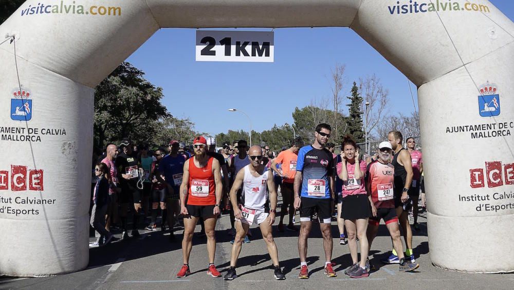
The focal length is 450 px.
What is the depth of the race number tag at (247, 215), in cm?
617.2
